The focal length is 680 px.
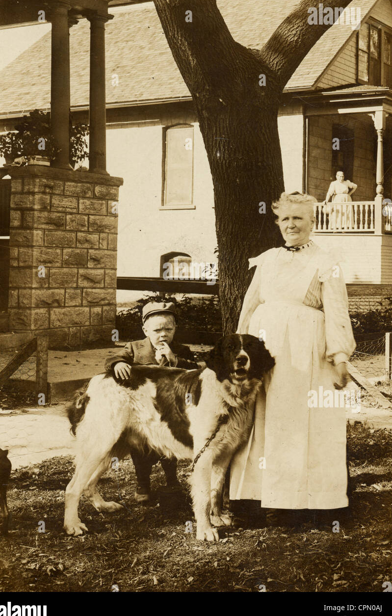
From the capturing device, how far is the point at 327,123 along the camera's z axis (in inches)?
364

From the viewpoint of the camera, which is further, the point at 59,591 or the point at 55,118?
the point at 55,118

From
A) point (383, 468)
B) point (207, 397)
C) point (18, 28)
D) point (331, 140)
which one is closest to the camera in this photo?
point (207, 397)

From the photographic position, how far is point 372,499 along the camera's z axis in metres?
4.40

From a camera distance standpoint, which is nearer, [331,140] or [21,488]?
[21,488]

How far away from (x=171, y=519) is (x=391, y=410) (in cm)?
176

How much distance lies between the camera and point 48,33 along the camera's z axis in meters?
6.06

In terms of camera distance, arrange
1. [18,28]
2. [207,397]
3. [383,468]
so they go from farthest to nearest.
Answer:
1. [18,28]
2. [383,468]
3. [207,397]

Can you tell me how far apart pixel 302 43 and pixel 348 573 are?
11.4 ft

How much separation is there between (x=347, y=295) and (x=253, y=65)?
5.58 ft

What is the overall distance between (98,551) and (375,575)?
1.69 metres

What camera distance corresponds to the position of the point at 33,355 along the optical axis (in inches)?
221

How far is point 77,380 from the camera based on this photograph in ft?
15.6

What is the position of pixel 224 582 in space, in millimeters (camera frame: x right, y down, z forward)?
(168, 1622, 4024)

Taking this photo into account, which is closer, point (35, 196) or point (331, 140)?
point (35, 196)

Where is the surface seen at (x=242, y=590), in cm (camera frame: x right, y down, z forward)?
(27, 167, 403)

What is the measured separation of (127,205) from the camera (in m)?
6.11

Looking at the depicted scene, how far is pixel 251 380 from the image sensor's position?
393cm

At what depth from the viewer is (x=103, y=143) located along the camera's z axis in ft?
19.4

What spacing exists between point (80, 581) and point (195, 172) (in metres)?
3.83

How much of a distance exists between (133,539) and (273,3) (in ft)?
14.5

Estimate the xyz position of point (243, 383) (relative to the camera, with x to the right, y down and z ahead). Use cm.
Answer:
(27, 43, 392)

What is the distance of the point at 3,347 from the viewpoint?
532 centimetres
